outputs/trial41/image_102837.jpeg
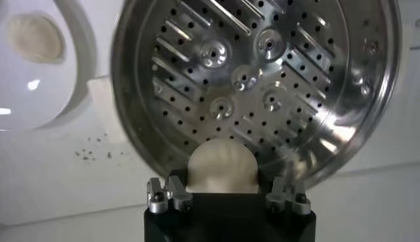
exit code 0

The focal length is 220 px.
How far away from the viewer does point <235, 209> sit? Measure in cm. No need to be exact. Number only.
15

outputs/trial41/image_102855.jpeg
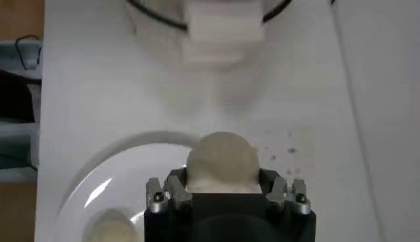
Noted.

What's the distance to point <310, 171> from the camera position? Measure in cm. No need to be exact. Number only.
42

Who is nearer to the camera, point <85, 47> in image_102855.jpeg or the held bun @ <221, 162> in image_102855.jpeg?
held bun @ <221, 162> in image_102855.jpeg

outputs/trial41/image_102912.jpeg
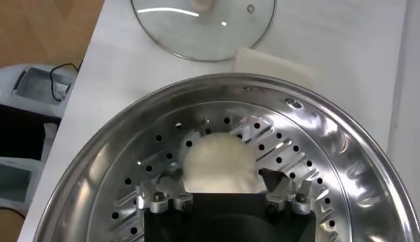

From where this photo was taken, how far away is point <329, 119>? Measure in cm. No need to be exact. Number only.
19

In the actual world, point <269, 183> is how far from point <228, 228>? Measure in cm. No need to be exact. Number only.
8

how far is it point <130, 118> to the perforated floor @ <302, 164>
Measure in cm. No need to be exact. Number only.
19

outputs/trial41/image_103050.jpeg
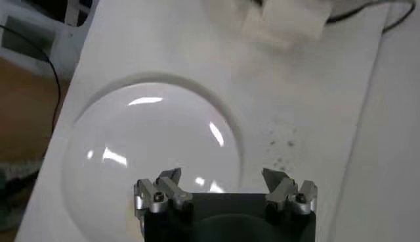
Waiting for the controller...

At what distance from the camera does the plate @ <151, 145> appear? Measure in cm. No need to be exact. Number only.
41

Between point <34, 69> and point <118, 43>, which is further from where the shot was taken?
point <34, 69>

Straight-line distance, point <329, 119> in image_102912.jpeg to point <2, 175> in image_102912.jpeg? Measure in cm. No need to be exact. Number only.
110

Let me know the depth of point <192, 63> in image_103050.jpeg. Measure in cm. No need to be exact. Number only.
43

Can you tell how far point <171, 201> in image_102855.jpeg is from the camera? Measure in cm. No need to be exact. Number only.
15

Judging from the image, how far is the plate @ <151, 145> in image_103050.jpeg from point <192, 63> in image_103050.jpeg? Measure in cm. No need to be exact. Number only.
18

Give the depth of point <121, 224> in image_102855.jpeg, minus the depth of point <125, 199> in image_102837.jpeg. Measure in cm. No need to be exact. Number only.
-19

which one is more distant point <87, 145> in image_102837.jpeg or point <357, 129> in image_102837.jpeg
point <87, 145> in image_102837.jpeg

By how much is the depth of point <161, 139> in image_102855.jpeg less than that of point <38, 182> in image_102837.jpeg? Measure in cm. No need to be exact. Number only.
12

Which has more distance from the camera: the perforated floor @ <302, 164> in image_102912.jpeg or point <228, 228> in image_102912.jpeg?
perforated floor @ <302, 164> in image_102912.jpeg

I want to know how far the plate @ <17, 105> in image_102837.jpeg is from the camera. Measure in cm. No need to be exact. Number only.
43

